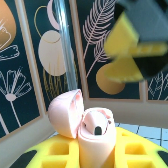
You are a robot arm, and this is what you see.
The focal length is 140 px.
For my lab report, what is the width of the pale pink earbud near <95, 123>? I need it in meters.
I'd say 0.014 meters.
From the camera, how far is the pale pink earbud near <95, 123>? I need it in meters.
0.072 meters.
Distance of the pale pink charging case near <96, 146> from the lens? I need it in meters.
0.065 meters, roughly.
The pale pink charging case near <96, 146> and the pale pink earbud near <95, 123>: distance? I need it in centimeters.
1.2 centimeters
